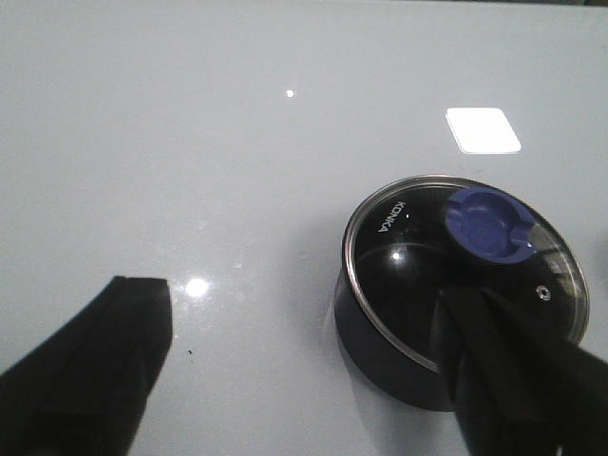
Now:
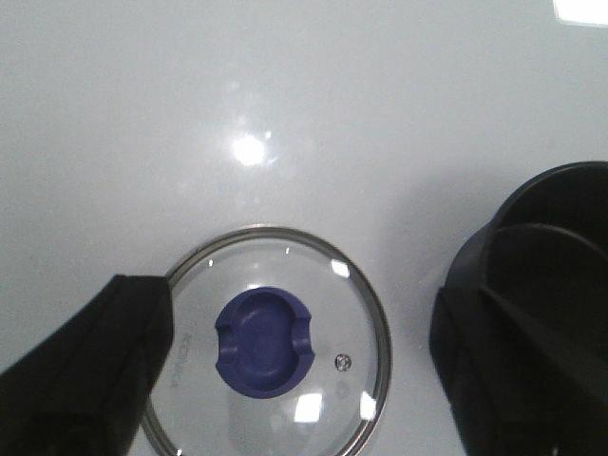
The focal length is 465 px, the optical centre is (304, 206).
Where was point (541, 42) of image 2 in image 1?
[392, 122]
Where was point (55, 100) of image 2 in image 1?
[1, 188]
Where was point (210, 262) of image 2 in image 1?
hidden
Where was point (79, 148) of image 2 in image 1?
[20, 222]
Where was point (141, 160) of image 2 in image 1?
[74, 225]
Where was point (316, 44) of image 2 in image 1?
[221, 134]
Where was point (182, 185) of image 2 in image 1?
[110, 241]
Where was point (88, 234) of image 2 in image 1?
[25, 286]
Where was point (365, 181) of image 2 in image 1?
[266, 225]
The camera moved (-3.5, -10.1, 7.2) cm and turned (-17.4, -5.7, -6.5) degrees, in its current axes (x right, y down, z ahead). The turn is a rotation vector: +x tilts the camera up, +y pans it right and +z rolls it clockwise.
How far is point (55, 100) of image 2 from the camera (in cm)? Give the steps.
In image 1: (1, 188)
Lens distortion: small
With the camera's turn undone = (1, 188) rotated by (17.4, 5.7, 6.5) degrees = (57, 13)
Shift in y = 13 − 100 = -87 px
Pixels from centre = 13 − 206 = -193 px
Depth = (focal length × move down − pixels from centre × move ahead) / shift = (465 × (-10.1) − (-193) × 7.2) / (-87) = (-4696.5 − (-1389.6)) / (-87) = -3306.9 / (-87) = 38.0 cm
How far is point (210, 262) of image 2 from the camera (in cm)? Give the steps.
In image 1: hidden, so can't triangulate
Estimated depth ≈ 34.0 cm
